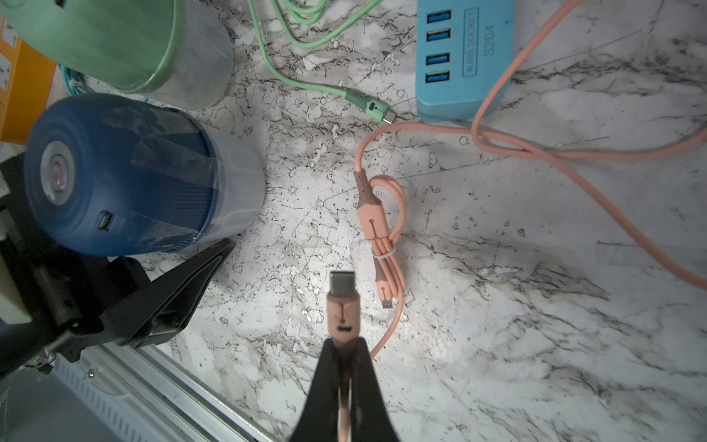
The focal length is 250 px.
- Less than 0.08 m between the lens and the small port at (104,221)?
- Nope
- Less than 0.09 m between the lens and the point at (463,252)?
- Nope
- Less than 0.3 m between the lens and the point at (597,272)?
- Yep
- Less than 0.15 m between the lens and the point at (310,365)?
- Nope
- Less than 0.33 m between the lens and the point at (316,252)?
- Yep
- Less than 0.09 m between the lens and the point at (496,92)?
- Nope
